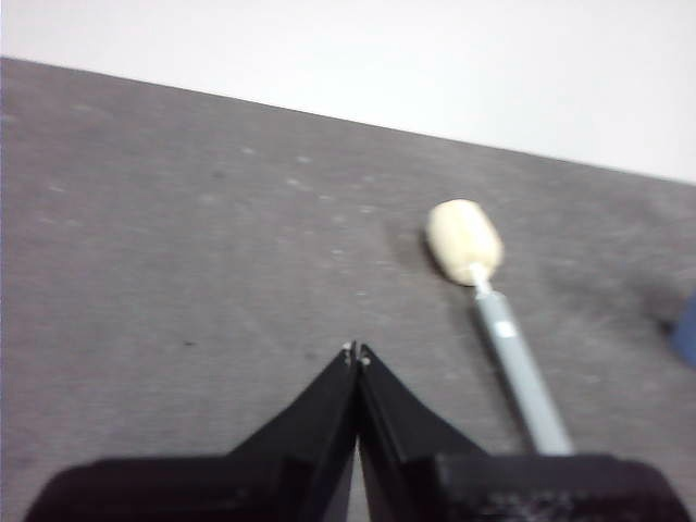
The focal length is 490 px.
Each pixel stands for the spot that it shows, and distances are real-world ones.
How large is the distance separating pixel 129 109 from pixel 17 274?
1.112 ft

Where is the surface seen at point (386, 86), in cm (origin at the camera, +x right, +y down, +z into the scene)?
(4.5, -26.2, 73.9)

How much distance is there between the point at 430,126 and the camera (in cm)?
78.6

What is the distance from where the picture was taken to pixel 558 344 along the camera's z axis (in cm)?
38.9

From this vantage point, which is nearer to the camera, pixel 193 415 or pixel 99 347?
pixel 193 415

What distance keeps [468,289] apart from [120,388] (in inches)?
11.03

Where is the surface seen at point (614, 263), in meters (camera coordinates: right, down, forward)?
(0.286, 0.002, 0.549)

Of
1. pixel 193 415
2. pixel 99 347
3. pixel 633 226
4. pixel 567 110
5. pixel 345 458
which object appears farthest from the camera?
pixel 567 110

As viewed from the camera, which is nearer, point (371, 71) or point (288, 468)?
point (288, 468)

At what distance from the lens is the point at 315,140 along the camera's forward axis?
646 mm

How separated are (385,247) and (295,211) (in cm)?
9.3

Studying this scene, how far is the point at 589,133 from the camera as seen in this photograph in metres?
0.839

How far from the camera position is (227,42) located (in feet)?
2.200

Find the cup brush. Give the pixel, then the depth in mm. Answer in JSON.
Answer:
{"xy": [495, 319], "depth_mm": 363}

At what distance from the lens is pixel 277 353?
303mm

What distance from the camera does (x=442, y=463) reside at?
5.6 centimetres

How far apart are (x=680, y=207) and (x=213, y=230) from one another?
75.9 cm

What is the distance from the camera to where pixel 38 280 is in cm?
30.7
